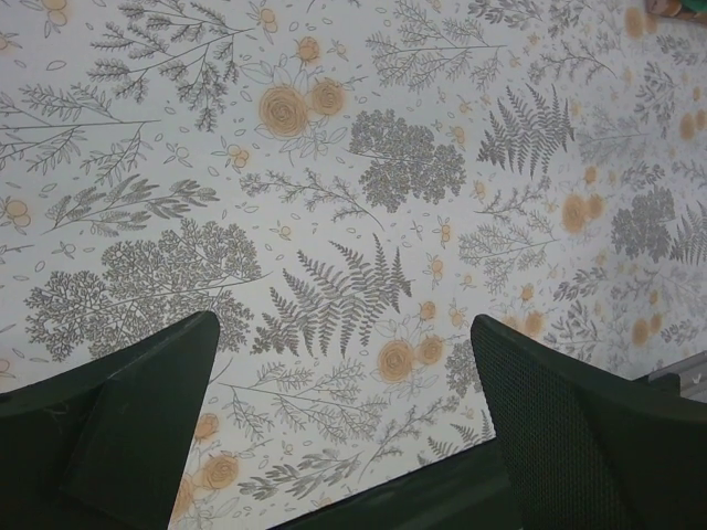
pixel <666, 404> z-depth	2.8 inches
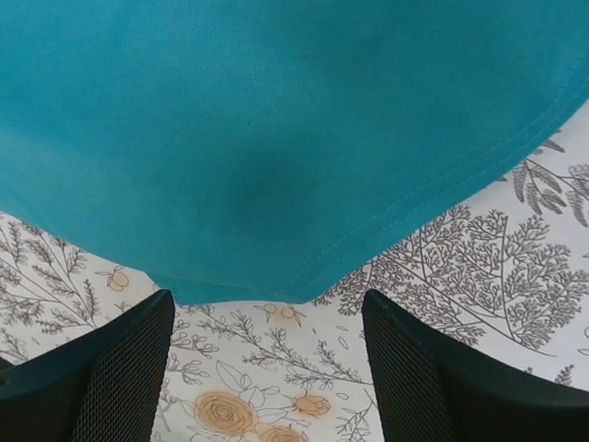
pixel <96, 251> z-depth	8.5 inches
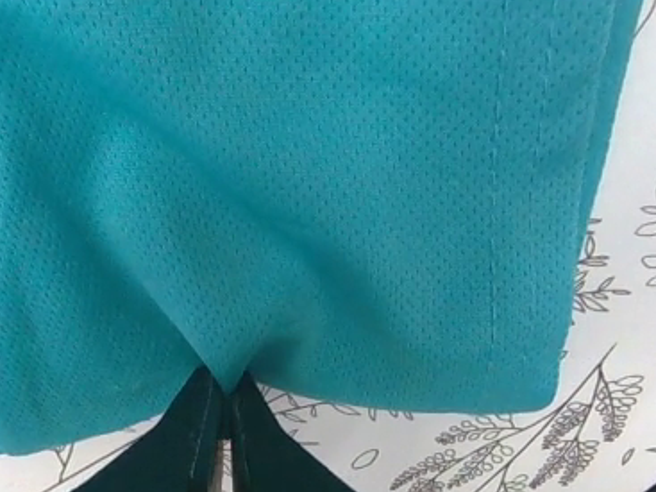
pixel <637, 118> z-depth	4.8 inches
